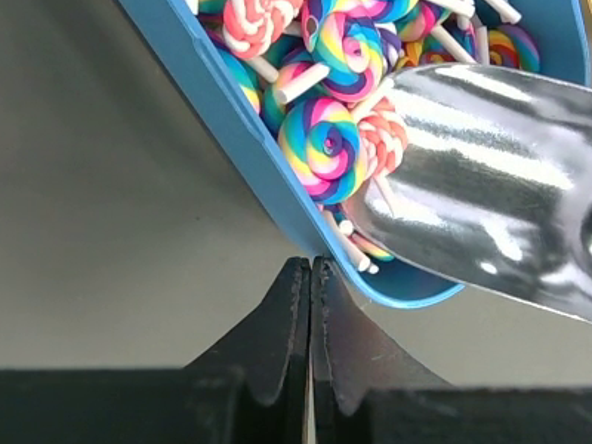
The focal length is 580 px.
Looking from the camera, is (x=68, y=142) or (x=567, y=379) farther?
(x=567, y=379)

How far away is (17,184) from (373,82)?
0.291ft

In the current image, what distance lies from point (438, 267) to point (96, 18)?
10.5 centimetres

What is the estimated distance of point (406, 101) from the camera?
0.482 feet

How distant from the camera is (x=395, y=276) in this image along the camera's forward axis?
163 millimetres

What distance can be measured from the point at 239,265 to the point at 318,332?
8.7 cm

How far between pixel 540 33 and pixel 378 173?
7.3 cm

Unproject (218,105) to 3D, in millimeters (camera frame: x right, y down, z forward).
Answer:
(-17, -25, 124)

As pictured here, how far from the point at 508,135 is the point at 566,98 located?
1.8cm

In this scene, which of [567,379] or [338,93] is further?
[567,379]

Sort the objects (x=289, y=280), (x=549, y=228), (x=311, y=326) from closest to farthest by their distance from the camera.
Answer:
(x=311, y=326) < (x=289, y=280) < (x=549, y=228)

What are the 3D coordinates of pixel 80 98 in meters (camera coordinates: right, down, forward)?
(-0.052, -0.030, 0.139)

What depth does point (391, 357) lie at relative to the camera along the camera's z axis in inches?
3.37

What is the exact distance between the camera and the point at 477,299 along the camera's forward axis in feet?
0.834

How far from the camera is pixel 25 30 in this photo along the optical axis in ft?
0.421

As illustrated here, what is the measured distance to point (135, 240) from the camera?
0.159 meters

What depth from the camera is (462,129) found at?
0.147 metres

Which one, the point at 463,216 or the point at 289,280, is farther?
the point at 463,216

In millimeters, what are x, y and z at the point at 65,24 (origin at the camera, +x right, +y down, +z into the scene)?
(-53, -46, 132)

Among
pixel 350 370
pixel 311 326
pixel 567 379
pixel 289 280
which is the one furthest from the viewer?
pixel 567 379

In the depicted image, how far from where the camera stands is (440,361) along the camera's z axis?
0.255 meters

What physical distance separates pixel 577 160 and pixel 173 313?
120 mm

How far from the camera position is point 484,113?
147 mm
